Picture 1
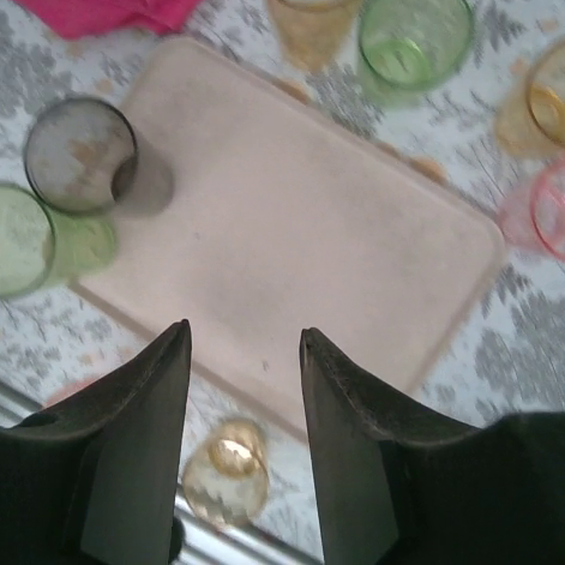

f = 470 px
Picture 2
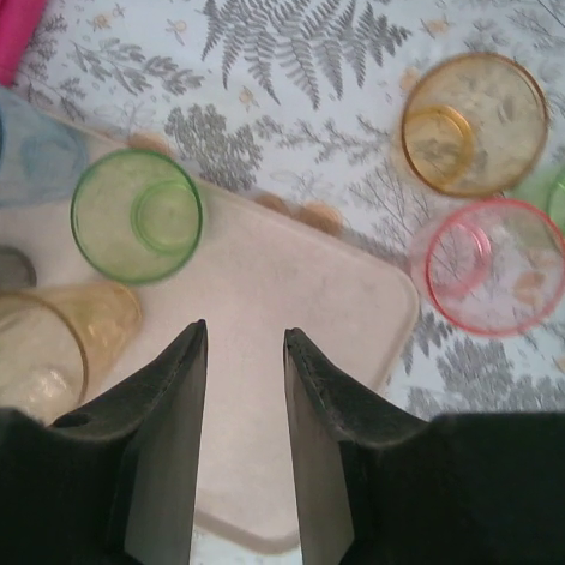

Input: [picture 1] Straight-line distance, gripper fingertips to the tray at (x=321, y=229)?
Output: Around 12.2 in, I'd say.
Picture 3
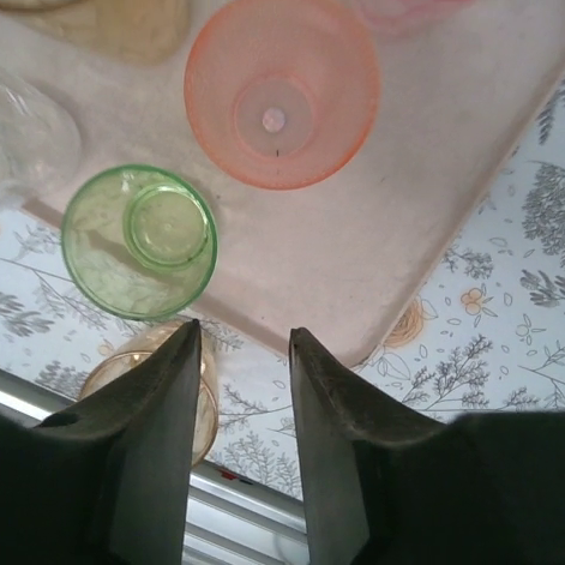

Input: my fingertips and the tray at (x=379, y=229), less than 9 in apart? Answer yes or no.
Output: Yes
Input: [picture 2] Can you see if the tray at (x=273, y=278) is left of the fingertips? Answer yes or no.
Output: No
